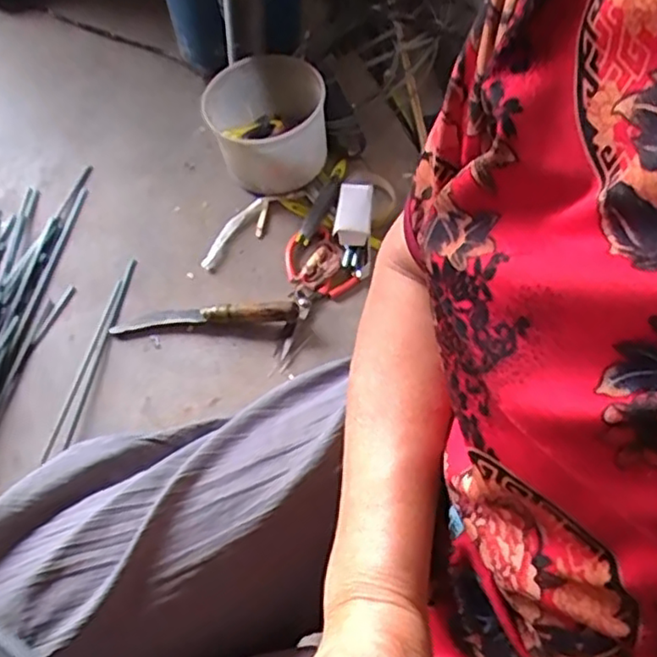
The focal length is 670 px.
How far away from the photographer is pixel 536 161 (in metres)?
0.241

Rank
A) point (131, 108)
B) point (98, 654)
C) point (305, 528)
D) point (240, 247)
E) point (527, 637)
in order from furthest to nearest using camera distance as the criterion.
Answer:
point (131, 108) > point (240, 247) > point (305, 528) > point (98, 654) > point (527, 637)

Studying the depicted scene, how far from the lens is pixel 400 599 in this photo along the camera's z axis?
0.976ft

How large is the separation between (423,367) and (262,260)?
558mm

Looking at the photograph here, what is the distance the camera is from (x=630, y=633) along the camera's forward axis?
250 millimetres

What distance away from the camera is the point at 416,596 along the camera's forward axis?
30.4 centimetres

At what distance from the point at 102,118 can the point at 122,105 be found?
0.042m

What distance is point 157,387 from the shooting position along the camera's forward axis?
804 millimetres

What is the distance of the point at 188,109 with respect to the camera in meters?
1.053

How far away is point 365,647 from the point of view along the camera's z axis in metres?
0.273

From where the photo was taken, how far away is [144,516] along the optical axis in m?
0.384

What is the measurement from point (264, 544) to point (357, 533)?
8.6 centimetres

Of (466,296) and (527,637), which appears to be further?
(527,637)

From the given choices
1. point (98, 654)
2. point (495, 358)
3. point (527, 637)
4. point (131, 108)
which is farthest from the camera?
point (131, 108)

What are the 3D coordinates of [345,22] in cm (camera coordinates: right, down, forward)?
(3.0, -52.8, 115.9)

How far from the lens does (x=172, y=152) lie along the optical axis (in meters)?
1.004

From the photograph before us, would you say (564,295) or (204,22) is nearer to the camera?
(564,295)

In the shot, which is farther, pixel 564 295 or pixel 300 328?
pixel 300 328

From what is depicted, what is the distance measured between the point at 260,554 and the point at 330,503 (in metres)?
0.052

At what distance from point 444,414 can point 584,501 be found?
0.127 m

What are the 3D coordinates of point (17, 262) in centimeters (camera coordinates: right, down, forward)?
(-41.2, -8.7, 88.9)

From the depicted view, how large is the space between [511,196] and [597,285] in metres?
0.055

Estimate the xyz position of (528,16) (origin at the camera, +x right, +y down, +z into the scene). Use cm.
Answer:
(7.2, -11.3, 24.3)
